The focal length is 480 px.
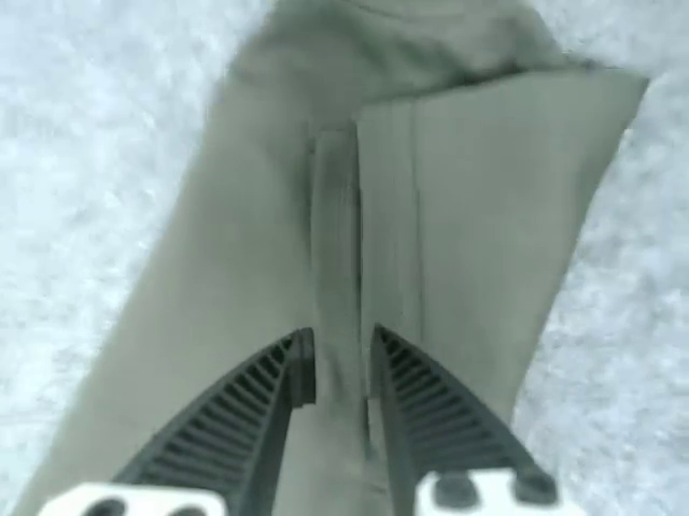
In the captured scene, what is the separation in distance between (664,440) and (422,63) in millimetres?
145

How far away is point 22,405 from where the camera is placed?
0.637 ft

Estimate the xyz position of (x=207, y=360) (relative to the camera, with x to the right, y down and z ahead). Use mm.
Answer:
(-47, 34, 167)

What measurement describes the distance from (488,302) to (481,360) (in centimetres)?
1.8

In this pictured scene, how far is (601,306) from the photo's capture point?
0.532 feet

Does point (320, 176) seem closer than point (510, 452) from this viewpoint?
No

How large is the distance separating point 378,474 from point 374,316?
0.049 meters

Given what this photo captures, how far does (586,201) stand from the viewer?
0.496 feet

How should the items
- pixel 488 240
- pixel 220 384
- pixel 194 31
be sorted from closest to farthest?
pixel 220 384, pixel 488 240, pixel 194 31

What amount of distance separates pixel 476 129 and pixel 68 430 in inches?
7.34

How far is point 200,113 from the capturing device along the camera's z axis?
188mm

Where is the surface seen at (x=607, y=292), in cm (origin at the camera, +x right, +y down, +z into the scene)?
(8.8, 1.1, 16.2)

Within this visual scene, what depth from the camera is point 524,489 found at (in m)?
0.074

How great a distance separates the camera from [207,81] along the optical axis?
18.9 cm

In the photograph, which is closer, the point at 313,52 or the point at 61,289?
the point at 313,52

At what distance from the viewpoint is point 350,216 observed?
0.157m

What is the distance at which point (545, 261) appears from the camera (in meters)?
0.150

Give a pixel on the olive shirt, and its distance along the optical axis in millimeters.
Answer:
(473,215), 153 millimeters
